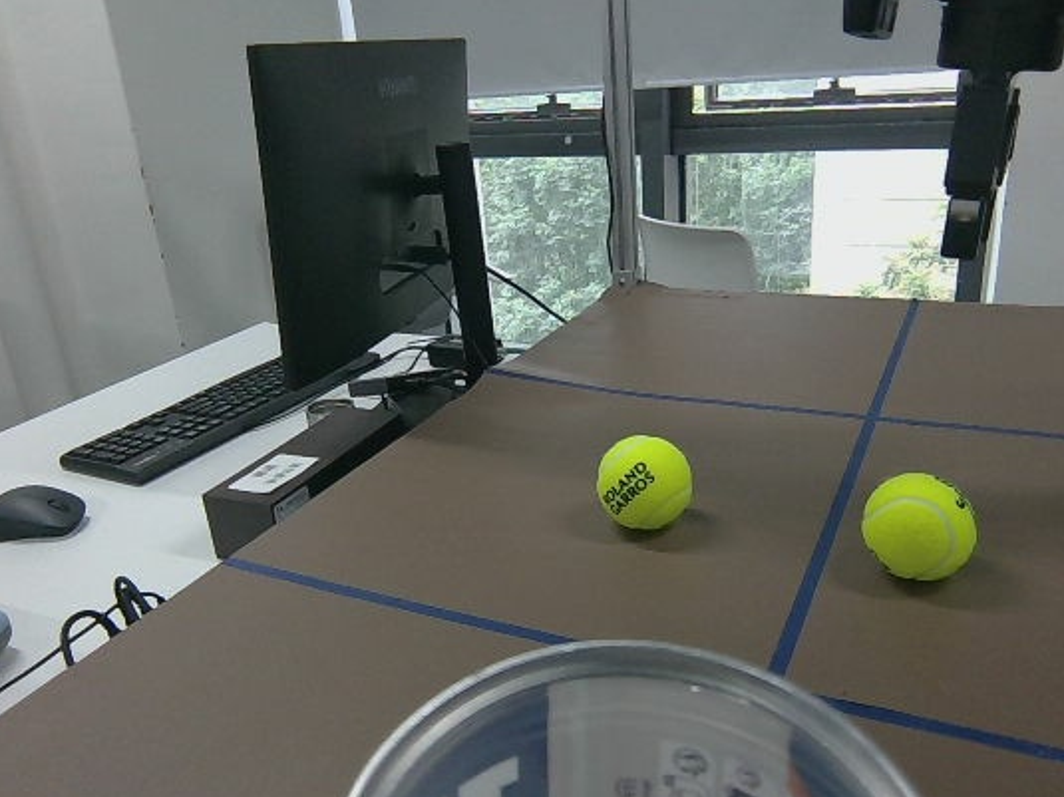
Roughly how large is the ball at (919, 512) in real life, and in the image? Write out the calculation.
Physical size ≈ 6.6 cm
Endpoints: (919, 474), (919, 579)
Size in the image = 579 − 474 = 105 px
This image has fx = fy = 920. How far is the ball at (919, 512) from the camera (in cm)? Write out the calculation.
Depth = focal length × physical size ÷ size in the image = 920 × 6.6 ÷ 105 = 57.8 cm
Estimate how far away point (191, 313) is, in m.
2.24
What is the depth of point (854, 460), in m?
0.76
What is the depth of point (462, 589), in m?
0.62
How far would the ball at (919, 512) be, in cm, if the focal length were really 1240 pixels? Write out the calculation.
Depth = focal length × physical size ÷ size in the image = 1240 × 6.6 ÷ 105 = 77.9 cm
